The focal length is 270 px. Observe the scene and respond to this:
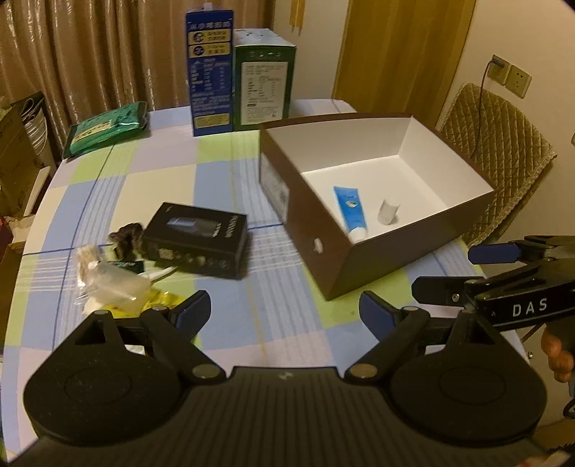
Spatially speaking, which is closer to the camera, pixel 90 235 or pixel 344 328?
pixel 344 328

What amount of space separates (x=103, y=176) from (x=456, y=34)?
112.3cm

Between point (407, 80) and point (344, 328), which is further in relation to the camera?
point (407, 80)

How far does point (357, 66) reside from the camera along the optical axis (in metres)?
0.659

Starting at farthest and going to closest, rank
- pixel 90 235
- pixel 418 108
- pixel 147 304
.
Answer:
1. pixel 418 108
2. pixel 90 235
3. pixel 147 304

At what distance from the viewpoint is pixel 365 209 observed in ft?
1.428

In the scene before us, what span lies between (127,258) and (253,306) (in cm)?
19.0

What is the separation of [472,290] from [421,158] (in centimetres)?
46.0

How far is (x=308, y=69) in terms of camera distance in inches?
33.44

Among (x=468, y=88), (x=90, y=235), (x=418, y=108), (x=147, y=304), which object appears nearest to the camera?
(x=147, y=304)

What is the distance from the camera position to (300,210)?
1.050 feet

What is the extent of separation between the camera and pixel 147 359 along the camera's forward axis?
5.9cm

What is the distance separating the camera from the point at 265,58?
1.457ft

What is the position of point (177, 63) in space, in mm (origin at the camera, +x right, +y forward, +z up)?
(-580, 1155, 895)

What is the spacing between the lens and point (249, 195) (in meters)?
0.437

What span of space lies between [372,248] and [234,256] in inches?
6.04

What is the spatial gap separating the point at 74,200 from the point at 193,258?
31.2cm

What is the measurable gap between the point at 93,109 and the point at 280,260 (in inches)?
60.99

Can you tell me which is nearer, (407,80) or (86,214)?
(86,214)

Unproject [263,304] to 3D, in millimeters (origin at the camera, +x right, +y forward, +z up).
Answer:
(-26, 316, -90)

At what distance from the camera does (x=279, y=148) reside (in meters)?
0.328

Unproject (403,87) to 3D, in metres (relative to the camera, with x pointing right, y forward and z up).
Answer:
(0.396, 0.746, 0.478)

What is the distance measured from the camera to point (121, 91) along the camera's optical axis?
1103 millimetres
